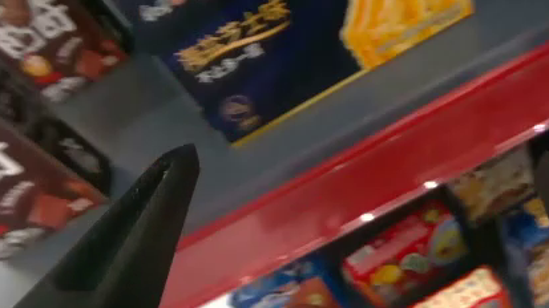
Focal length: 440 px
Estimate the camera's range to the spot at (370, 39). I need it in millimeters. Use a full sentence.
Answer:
In this image, the depth of the spot at (370, 39) is roughly 243 millimeters.
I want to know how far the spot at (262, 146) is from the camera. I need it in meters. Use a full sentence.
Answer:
Seen from the camera, the spot at (262, 146) lies at a depth of 0.255 meters.
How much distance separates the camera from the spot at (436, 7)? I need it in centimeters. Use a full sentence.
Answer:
From the viewpoint of this photo, the spot at (436, 7) is 23.8 centimeters away.
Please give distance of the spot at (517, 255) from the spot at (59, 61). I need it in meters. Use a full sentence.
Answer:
The vector from the spot at (517, 255) to the spot at (59, 61) has a length of 0.478 meters.
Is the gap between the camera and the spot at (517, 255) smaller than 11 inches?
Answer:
No
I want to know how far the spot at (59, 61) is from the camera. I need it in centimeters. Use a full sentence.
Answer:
Measured from the camera, the spot at (59, 61) is 42.5 centimeters away.
